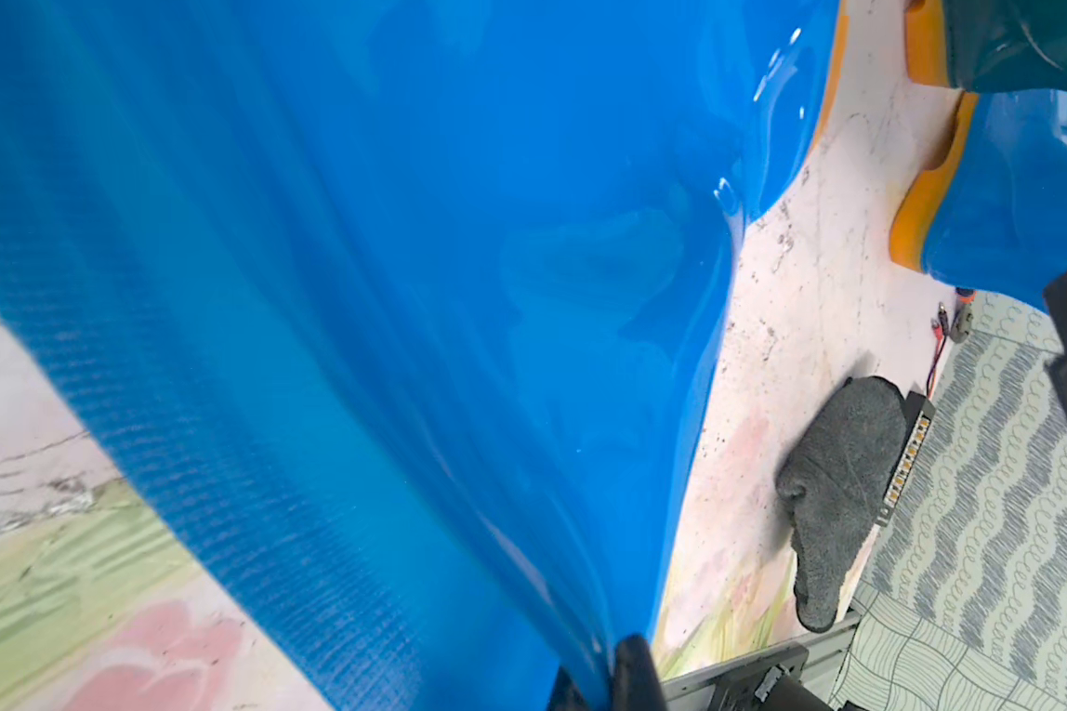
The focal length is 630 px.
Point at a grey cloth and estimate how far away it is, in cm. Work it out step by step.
Pixel: (837, 468)
Edges: (795, 573), (875, 376)
Size in the image = sqrt((875 - 795)**2 + (573 - 376)**2) = 213 px
Actual size ~ 16.5 cm
Distance = focal length * actual size / size in the image = 630 * 16.5 / 213 = 48.8 cm
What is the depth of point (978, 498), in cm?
78.2
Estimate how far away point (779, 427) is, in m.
0.468
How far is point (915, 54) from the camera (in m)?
0.428
